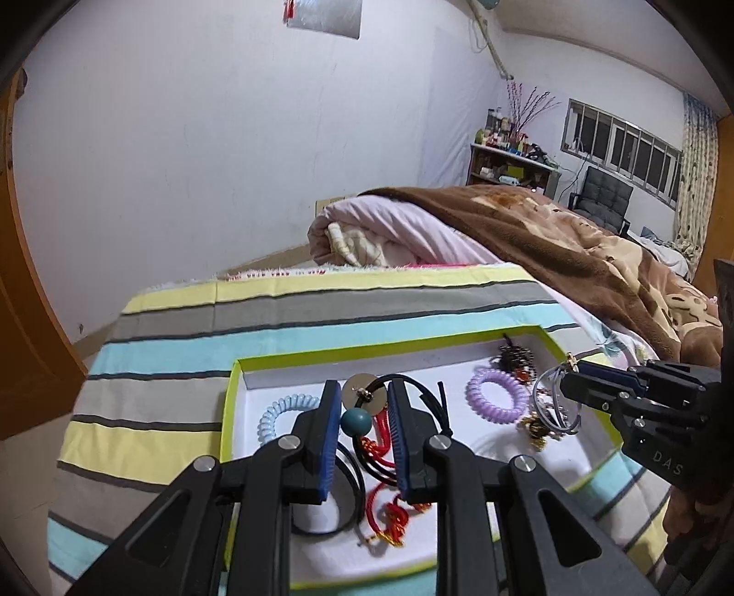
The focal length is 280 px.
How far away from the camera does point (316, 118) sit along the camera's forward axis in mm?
1028

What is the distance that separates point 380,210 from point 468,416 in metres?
0.483

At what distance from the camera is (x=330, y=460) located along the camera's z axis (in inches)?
2.99

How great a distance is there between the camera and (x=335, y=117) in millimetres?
1080

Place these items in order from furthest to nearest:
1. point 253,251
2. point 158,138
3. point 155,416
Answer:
point 253,251, point 158,138, point 155,416

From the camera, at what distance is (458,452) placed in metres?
0.070

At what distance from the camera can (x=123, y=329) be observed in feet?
0.773

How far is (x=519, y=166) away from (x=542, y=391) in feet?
7.794

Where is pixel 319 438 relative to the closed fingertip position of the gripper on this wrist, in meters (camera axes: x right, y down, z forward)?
(-0.013, 0.002, -0.051)

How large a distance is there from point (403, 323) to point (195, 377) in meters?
0.203

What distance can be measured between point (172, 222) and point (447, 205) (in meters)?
0.981

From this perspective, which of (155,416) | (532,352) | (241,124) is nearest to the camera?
(155,416)

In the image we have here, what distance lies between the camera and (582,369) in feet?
0.479

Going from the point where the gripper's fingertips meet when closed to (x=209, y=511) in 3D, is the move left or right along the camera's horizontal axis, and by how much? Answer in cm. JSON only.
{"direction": "left", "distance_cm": 3.6}

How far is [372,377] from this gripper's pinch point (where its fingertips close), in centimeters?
0.7

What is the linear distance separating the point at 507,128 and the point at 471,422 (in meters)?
2.675

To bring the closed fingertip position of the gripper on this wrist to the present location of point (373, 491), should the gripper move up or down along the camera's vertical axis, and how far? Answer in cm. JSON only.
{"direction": "down", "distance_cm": 6.6}

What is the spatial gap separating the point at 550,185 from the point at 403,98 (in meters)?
1.342

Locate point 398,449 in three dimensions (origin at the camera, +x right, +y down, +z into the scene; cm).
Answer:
(1.1, 4.2, 8.1)

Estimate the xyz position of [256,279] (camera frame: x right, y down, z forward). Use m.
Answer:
(-0.129, -0.044, 0.324)

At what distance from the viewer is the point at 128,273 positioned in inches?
32.44

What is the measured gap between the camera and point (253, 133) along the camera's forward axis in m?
0.896

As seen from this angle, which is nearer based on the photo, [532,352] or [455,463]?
[455,463]

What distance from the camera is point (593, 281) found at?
1.685 feet

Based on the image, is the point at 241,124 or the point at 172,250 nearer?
the point at 241,124

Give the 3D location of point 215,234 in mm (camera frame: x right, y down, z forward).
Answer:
(-614, -338, 1030)
